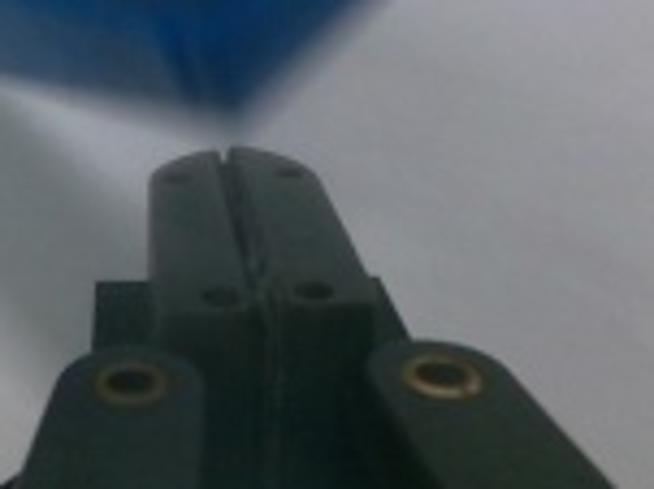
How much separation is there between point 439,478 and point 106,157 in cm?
9.6

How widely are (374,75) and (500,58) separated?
0.86 inches

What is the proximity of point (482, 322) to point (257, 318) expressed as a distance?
0.069 metres

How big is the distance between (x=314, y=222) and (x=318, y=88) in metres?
0.069

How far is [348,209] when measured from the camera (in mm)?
148

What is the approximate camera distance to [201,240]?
0.290 feet

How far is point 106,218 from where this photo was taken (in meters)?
0.141

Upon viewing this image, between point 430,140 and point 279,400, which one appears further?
point 430,140

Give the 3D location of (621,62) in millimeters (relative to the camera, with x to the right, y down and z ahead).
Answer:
(48, -31, 168)

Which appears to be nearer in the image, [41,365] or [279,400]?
[279,400]

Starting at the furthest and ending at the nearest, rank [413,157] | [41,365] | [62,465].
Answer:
[413,157], [41,365], [62,465]

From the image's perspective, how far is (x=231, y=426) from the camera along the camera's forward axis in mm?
80

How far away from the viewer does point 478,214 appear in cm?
15.1

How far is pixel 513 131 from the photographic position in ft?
0.521

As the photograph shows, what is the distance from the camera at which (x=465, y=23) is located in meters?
0.168

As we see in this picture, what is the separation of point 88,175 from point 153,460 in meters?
0.089

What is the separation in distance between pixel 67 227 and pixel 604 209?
82 mm

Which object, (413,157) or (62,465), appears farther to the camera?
(413,157)

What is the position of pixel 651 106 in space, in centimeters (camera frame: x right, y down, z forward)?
(5.2, -2.3, 16.5)

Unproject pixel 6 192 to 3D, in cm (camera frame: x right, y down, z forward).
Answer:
(-5.0, -0.8, 14.0)

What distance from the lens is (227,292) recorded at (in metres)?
0.081

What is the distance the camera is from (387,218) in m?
0.148

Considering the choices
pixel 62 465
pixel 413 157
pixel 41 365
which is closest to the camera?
pixel 62 465
